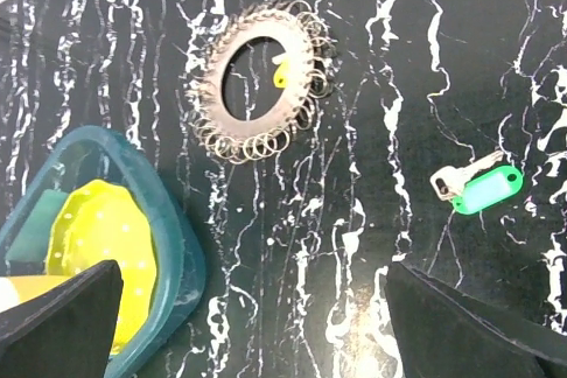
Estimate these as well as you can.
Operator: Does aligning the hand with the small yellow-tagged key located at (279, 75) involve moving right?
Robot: Yes
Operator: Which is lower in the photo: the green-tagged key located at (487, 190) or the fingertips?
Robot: The fingertips
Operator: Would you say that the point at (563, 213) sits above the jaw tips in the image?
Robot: Yes
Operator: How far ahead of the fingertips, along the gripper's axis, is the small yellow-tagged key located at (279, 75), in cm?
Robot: 30 cm
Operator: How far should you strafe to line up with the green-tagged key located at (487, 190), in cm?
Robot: 17 cm to the right
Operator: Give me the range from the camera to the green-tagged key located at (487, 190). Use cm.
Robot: 32 cm
